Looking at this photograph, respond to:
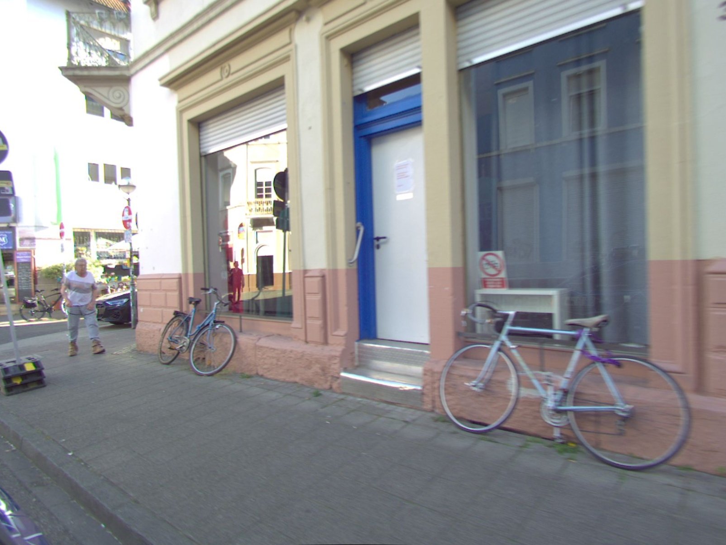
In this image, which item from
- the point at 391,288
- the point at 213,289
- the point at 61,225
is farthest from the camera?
the point at 61,225

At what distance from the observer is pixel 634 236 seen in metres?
3.60

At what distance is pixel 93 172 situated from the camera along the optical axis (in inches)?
925

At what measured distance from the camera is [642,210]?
140 inches

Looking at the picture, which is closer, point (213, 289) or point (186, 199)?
point (213, 289)

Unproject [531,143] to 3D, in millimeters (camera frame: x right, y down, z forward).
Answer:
(1507, -1121, 4084)

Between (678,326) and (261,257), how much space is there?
4925 mm

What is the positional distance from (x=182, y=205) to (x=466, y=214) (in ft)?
14.5

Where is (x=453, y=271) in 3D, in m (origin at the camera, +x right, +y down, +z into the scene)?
(0.75, -0.01, 3.80)

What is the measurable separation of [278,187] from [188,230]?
320 cm

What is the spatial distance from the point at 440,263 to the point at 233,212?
443cm

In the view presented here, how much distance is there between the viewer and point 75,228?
62.1 feet

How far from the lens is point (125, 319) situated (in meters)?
11.4

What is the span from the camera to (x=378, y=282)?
4812 mm

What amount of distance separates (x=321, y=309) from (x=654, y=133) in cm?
323

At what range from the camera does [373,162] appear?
4.76m

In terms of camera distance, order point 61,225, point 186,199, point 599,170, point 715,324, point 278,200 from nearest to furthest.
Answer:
point 715,324 → point 599,170 → point 186,199 → point 278,200 → point 61,225

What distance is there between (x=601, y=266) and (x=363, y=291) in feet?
7.25

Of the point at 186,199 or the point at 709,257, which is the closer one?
the point at 709,257

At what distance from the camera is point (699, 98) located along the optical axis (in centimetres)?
268

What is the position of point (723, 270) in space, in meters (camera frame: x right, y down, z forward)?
(2.07, -0.01, 2.64)

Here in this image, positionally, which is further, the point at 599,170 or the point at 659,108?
the point at 599,170

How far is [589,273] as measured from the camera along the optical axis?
371 cm
